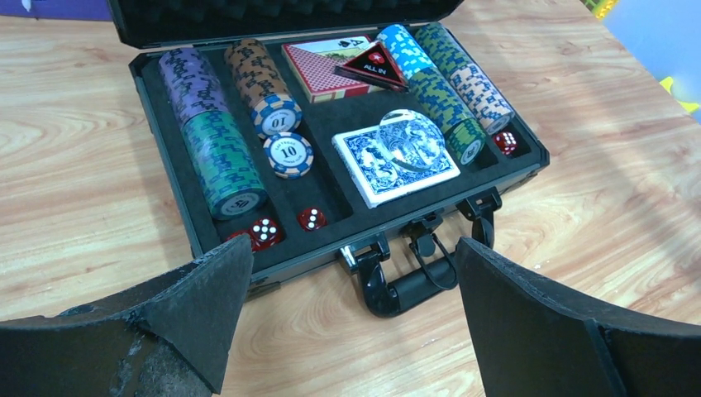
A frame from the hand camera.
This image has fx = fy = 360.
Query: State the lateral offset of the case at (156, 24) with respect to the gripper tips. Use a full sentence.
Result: Laterally, the case lies away from the gripper tips by 5.7in to the left.
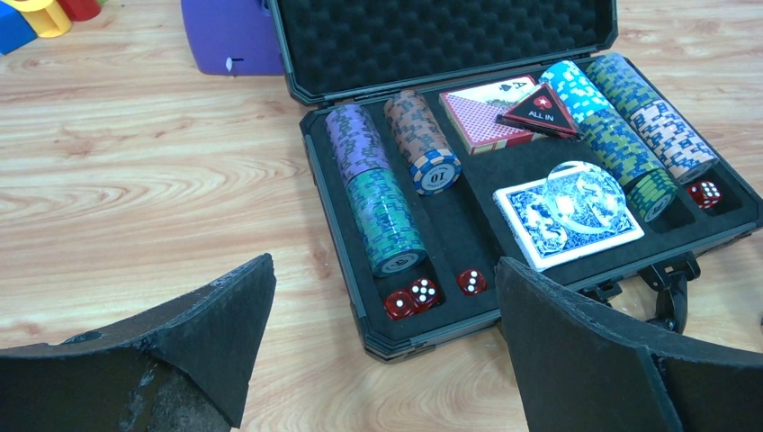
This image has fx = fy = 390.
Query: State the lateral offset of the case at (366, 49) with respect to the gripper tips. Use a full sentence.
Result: Laterally, the case lies away from the gripper tips by 0.8in to the left.
